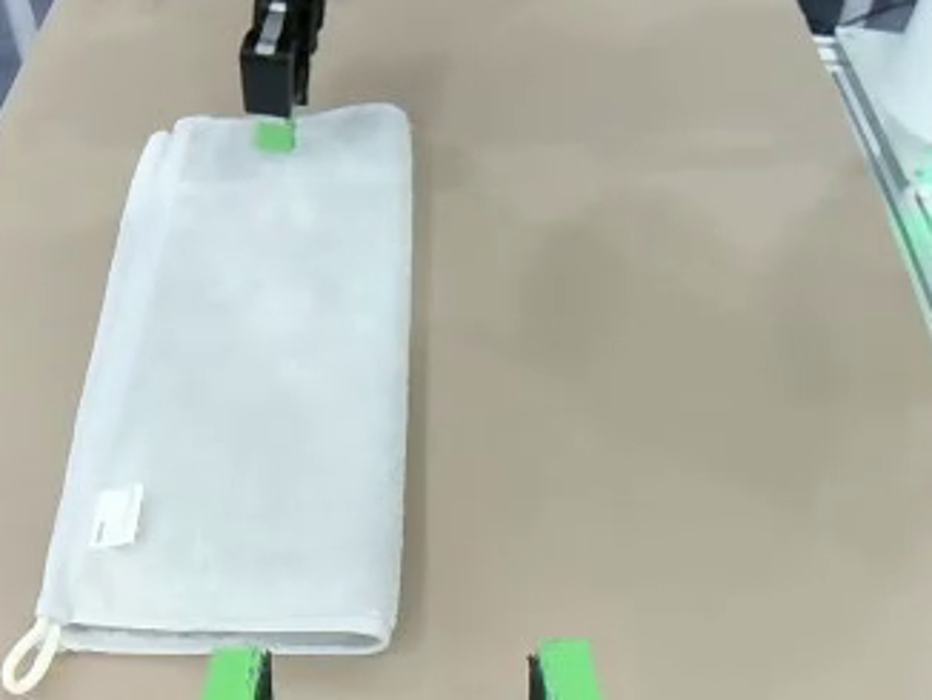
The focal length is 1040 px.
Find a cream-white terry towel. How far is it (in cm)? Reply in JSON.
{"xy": [230, 510], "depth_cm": 49.2}
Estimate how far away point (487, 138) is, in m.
0.644
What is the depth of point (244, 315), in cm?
56.2
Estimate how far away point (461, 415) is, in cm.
52.2
